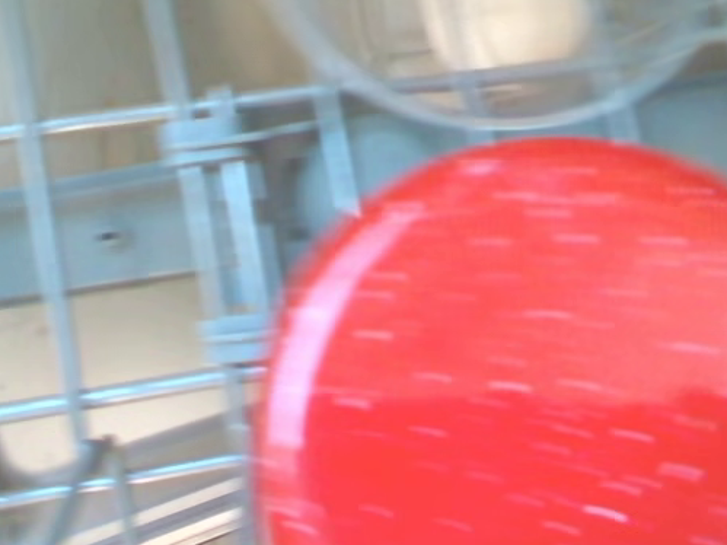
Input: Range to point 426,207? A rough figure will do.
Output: 11 cm
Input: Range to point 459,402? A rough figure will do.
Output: 11 cm
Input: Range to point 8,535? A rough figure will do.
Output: 45 cm
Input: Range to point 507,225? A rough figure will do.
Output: 11 cm
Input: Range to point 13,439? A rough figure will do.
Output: 45 cm
